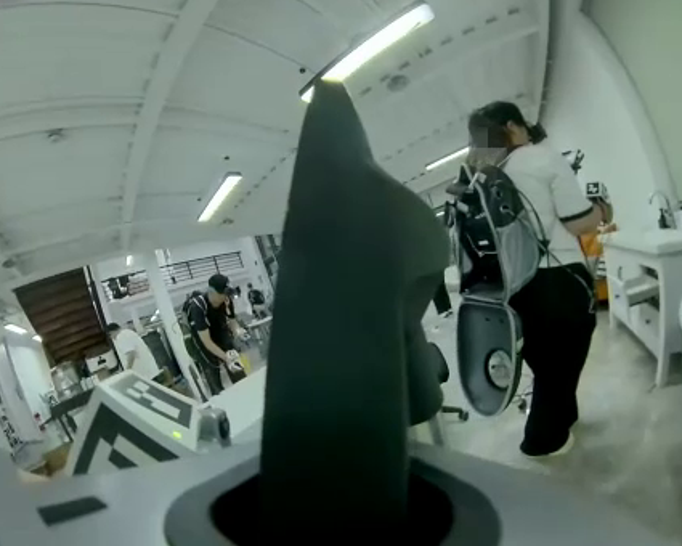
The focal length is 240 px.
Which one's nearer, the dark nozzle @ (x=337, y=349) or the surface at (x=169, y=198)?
the dark nozzle @ (x=337, y=349)
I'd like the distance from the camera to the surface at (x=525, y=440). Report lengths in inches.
30.5 in
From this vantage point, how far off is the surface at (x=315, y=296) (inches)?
2.5 in
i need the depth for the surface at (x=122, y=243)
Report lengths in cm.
300.5 cm
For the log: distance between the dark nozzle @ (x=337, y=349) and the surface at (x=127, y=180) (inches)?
122.7 in
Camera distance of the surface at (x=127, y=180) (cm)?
201.0 cm
